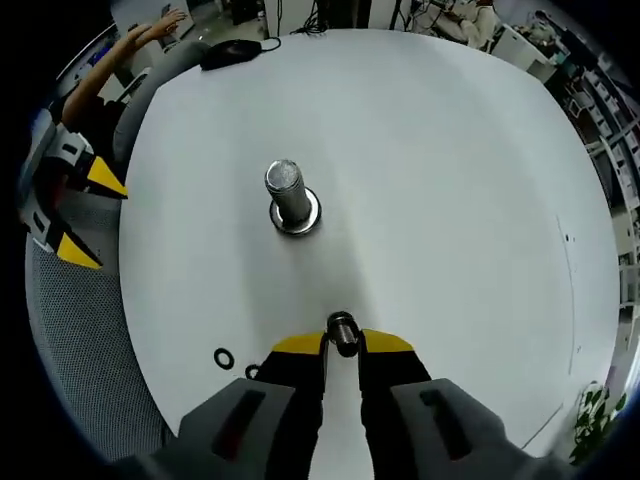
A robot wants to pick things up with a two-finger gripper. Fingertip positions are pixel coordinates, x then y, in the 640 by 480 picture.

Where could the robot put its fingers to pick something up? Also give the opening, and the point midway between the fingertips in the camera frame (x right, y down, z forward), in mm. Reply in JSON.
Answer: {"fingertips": [[261, 214], [322, 188]], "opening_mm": 41, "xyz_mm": [-25, -23, 125]}

